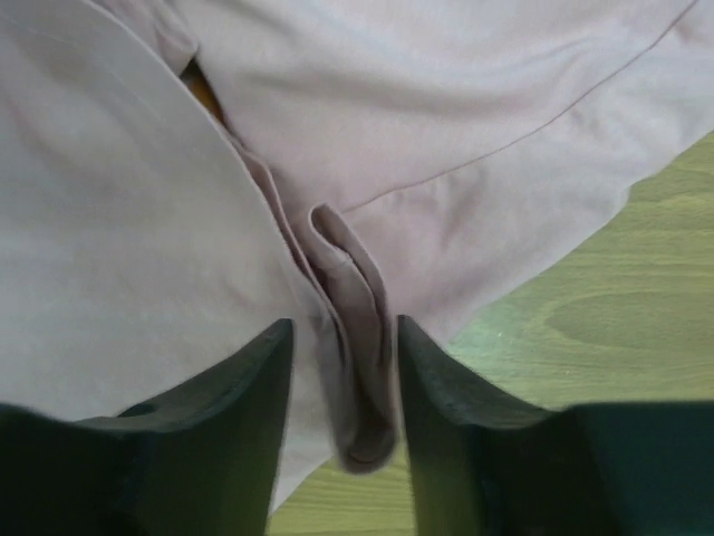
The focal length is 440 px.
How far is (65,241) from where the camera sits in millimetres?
169

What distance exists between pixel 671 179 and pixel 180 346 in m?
0.23

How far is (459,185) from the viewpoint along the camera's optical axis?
178 millimetres

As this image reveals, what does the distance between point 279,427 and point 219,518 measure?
4.4 centimetres

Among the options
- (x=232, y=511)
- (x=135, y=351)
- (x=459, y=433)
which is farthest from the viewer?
(x=135, y=351)

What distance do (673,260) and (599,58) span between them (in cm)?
10.1

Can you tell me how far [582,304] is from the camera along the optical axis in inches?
8.18

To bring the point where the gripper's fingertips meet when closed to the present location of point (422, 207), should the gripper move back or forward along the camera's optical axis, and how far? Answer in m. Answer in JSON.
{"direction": "forward", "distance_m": 0.029}

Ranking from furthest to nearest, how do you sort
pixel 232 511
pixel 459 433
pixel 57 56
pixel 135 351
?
pixel 135 351
pixel 57 56
pixel 232 511
pixel 459 433

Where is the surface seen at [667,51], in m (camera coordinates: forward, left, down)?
(0.189, -0.133, -0.095)

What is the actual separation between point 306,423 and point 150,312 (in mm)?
79

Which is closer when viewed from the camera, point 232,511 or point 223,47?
point 232,511

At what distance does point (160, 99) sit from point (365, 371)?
0.398 ft

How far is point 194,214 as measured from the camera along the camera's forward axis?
166 millimetres

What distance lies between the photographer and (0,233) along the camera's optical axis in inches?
6.52

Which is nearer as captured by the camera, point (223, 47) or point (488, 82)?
point (223, 47)

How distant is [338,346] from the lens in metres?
0.17

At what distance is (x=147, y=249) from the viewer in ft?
0.56

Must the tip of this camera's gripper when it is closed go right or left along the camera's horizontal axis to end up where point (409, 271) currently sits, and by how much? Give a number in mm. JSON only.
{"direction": "right", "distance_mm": 26}

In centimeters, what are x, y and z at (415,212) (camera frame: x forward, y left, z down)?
(17.9, -2.3, -2.4)

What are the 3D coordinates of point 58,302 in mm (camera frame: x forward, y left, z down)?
(174, 120, 12)

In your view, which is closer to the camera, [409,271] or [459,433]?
[459,433]

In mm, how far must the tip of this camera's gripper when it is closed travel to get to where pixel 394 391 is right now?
37

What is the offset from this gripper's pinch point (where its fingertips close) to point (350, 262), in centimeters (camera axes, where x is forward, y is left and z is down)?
(1.6, -0.2, -2.2)

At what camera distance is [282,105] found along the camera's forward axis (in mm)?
162

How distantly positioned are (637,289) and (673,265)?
2.1cm

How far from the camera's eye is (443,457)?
6.3 centimetres
